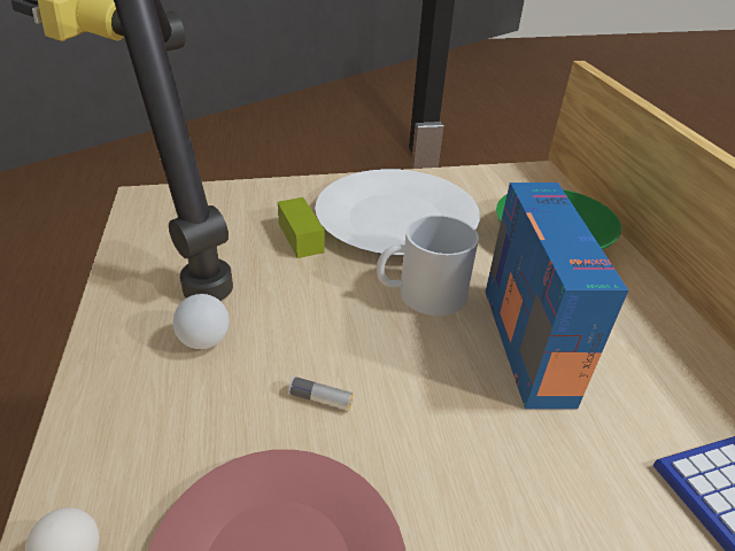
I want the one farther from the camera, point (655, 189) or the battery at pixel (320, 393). Point (655, 189).
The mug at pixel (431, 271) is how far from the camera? Approx. 70.8 centimeters.
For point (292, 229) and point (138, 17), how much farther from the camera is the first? Approx. 25.3 centimeters.
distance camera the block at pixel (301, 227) Approx. 82.7 centimeters.
